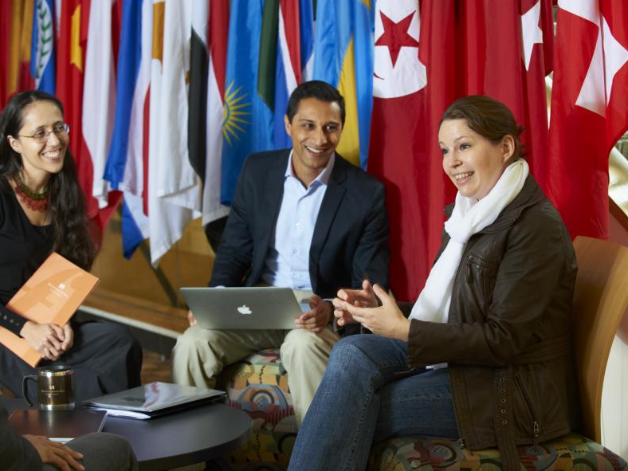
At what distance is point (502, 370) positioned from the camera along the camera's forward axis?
75.1 inches

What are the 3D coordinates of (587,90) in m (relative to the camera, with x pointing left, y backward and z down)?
(-0.83, -2.49, -0.44)

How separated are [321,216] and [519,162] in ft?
3.53

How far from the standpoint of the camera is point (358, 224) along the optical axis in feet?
9.73

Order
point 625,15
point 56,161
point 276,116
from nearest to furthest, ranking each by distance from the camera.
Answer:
point 625,15 → point 56,161 → point 276,116

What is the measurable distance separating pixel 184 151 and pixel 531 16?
1.69 metres

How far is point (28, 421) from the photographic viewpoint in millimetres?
1993

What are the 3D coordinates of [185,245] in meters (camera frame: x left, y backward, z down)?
(0.76, -4.85, 0.06)

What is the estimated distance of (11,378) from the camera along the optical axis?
8.89 ft

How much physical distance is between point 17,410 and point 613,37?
6.51 feet

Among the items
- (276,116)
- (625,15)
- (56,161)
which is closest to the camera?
(625,15)

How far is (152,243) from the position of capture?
12.4 ft

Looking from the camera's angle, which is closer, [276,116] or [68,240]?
[68,240]

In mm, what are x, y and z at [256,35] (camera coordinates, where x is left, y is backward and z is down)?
(253, -3572, -875)

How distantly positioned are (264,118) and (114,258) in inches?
94.1

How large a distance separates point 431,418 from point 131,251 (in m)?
2.51

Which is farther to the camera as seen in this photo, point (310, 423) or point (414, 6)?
point (414, 6)

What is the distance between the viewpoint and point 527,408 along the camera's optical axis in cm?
188

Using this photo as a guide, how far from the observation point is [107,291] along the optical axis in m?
5.57

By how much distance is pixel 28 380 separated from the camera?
2451 millimetres

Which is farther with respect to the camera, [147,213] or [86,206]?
[147,213]

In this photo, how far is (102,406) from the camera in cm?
215

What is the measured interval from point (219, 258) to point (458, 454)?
1.55 meters
